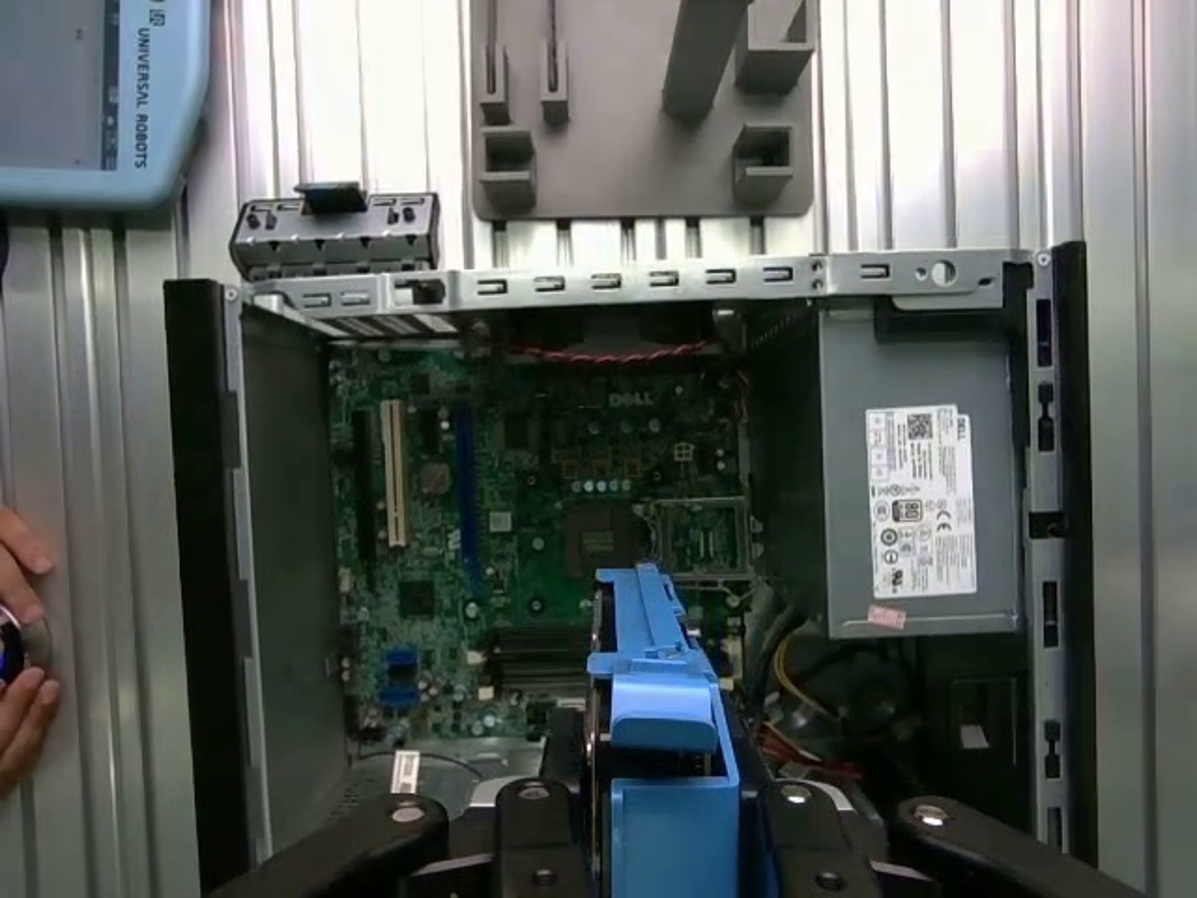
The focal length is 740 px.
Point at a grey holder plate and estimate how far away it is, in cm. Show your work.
Position in the image: (575, 144)
Opposite edges: (474, 109), (810, 109)
Size in the image = 810 - 474 = 336 px
Real size ≈ 20.4 cm
Distance from the camera = focal length × real size / size in the image = 740 × 20.4 / 336 = 44.9 cm
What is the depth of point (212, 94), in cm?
45.5
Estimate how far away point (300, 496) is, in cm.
38.3
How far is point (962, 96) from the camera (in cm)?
45.4
